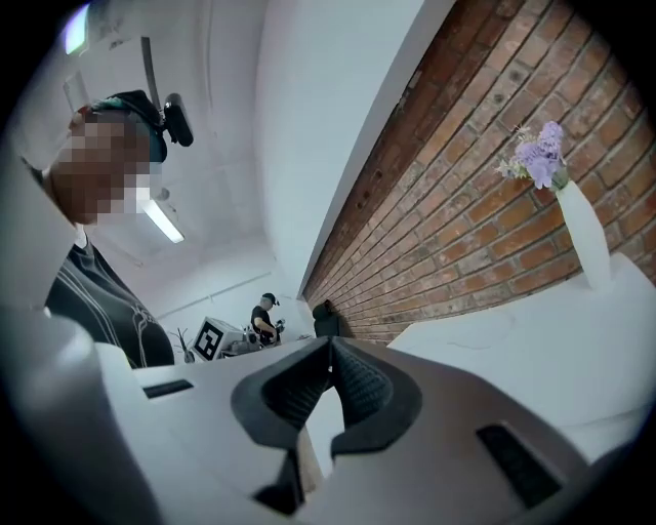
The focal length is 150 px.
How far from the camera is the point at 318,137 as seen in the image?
583 millimetres

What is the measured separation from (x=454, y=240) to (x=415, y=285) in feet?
0.859

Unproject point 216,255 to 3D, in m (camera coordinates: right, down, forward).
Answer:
(-2.255, -0.117, 2.708)

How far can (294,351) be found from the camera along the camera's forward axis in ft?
0.288

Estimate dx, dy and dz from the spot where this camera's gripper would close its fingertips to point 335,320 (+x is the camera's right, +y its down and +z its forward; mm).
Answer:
(72, 503, 1296)

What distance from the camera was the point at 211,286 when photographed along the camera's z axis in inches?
97.53

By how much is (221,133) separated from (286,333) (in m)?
3.040

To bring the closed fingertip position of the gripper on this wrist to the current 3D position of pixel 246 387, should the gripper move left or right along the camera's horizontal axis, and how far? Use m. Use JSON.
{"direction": "left", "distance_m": 0.028}

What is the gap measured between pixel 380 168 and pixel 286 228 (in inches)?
45.82

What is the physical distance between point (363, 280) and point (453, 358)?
0.680 m

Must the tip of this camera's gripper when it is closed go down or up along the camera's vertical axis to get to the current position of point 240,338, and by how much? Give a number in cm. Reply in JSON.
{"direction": "down", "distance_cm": 8.4}

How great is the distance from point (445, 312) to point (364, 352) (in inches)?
24.60

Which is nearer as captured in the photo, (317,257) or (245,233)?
(317,257)

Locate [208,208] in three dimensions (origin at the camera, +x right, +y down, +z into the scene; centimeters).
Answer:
(-188.9, -83.4, 199.5)

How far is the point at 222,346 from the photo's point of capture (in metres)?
0.186

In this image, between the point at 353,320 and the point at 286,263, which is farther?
the point at 286,263

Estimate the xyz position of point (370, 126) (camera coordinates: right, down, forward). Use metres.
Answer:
(0.135, -0.438, 0.396)

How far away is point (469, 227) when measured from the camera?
0.354 meters

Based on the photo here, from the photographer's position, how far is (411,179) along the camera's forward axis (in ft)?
1.528

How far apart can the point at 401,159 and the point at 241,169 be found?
2161mm

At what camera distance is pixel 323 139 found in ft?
1.840

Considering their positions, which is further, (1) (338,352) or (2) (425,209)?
(2) (425,209)

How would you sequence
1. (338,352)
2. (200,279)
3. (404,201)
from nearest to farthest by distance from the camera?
(338,352) < (404,201) < (200,279)

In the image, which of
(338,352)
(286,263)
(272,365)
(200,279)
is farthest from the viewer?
(200,279)

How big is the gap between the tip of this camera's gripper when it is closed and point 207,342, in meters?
0.213

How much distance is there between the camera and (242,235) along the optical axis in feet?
9.673

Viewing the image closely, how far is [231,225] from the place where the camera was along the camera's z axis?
2.554 metres
